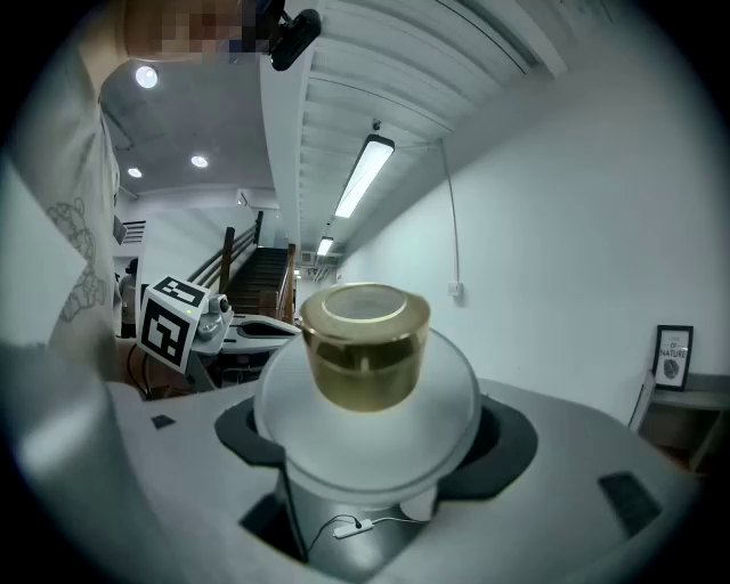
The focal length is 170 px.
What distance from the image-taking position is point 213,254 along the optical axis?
8.690 feet

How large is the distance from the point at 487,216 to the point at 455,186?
38.5cm

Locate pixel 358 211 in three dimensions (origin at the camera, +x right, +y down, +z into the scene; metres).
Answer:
(-0.139, -1.243, 2.567)

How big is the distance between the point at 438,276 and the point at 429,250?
0.806 ft

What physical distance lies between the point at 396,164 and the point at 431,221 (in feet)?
2.542

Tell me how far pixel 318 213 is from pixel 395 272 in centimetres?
170.5

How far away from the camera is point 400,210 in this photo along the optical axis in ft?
5.858

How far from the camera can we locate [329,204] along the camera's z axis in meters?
2.357

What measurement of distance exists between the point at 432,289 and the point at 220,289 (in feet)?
12.956

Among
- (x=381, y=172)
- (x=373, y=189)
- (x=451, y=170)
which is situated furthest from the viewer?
(x=373, y=189)

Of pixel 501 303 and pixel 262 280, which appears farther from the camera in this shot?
pixel 262 280

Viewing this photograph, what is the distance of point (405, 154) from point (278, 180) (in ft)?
4.077

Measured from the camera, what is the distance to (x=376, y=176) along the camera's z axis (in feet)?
5.634

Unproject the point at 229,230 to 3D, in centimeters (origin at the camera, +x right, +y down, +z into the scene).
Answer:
(-303.6, -131.8, 310.4)

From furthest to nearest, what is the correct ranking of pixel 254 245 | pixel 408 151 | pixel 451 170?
pixel 254 245
pixel 408 151
pixel 451 170

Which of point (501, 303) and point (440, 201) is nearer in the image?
point (501, 303)

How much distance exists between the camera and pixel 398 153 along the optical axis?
135.6 centimetres

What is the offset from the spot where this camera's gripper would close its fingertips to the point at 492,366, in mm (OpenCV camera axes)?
(679, 358, 664)

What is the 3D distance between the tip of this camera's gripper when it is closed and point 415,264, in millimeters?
1508

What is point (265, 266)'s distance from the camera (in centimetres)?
413.6

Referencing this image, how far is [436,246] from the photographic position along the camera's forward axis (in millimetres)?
1266

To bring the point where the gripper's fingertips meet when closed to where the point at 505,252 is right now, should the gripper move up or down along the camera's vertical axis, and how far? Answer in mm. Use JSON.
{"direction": "up", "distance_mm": 250}

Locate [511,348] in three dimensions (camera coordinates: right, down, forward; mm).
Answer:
(709, 285, 682)

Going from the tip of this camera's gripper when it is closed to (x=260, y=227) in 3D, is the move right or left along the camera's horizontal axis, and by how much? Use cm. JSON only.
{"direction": "left", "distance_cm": 353.4}

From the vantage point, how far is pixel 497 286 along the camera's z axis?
78.6 centimetres

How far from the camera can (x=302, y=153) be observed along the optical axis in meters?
1.337

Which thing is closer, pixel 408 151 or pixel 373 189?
pixel 408 151
